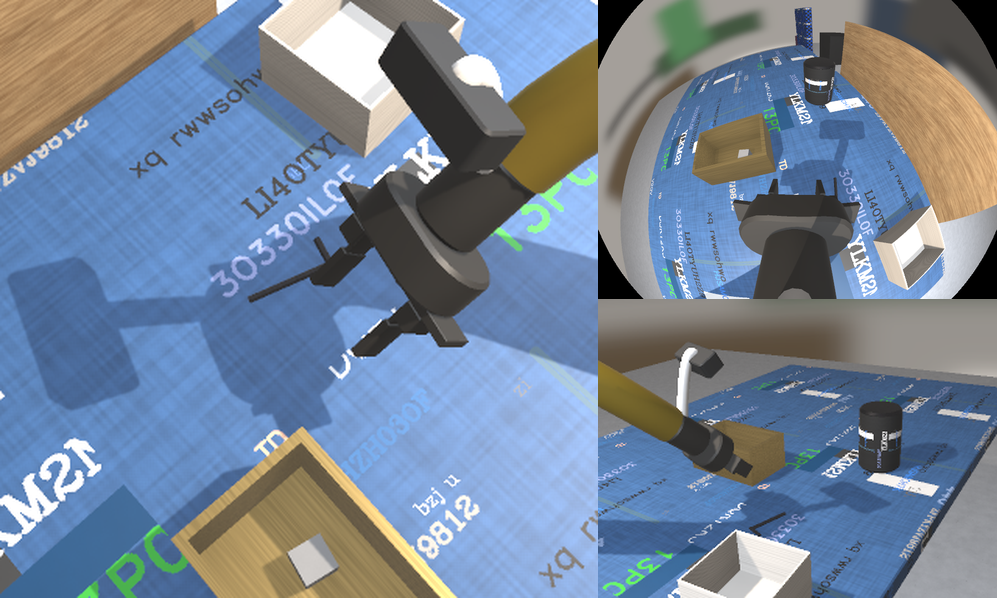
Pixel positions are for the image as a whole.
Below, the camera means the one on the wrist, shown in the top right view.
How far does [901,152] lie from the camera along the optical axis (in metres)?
0.24

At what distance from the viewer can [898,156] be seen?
0.24m

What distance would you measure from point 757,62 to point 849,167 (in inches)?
25.08

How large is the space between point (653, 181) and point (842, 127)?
594 mm

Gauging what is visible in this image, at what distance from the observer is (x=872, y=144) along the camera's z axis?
260 millimetres

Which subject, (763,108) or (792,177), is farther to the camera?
(763,108)

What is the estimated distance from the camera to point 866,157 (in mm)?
245

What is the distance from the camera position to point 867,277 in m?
0.13

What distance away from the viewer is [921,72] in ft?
0.99

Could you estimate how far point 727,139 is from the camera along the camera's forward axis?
0.26 metres

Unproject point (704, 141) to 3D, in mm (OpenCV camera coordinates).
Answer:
(-196, -17, 235)

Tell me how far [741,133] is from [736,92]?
244 millimetres

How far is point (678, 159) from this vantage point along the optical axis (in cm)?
27.8

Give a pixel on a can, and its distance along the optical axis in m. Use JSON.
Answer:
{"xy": [818, 79], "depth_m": 0.263}

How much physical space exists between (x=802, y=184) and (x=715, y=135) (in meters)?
0.20

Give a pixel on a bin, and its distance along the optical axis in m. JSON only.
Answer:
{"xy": [728, 148], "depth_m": 0.277}

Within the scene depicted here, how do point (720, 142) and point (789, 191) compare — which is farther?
point (720, 142)

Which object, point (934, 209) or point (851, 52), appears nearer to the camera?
point (934, 209)

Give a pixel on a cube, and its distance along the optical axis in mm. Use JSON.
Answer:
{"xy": [744, 153], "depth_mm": 242}

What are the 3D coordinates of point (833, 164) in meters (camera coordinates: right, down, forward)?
(0.068, 0.029, 0.244)
